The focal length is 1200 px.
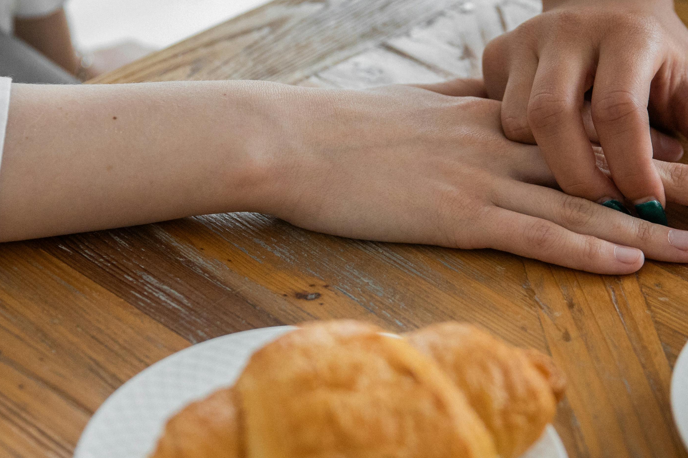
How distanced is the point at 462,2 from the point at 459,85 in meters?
0.14

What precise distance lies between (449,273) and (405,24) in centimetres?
29

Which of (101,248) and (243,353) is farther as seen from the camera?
(101,248)

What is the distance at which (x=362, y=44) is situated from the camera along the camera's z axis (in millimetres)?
872

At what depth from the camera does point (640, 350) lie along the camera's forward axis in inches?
23.9

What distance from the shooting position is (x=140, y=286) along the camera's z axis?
0.64m

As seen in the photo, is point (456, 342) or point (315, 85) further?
point (315, 85)

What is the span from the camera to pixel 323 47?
2.84ft

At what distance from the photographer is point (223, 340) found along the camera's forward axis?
55 centimetres

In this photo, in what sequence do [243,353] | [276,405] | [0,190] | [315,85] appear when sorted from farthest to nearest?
[315,85] → [0,190] → [243,353] → [276,405]

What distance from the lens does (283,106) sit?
2.39 feet

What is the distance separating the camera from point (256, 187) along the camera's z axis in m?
0.69

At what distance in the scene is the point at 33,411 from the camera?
559 mm

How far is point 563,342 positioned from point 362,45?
1.10 ft

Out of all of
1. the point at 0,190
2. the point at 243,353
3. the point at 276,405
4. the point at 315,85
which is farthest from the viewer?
the point at 315,85

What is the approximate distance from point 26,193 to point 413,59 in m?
0.32

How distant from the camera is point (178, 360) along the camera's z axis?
0.54 metres

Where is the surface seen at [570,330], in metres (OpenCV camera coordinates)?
(0.12, 0.05, 0.62)

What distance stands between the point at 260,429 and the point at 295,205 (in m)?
0.26

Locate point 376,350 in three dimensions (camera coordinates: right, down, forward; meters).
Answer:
(0.01, 0.05, 0.47)

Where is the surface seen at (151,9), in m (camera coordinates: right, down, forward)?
(-0.38, -0.43, 2.38)

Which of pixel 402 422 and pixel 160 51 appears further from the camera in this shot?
pixel 160 51

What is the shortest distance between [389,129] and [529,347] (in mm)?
187
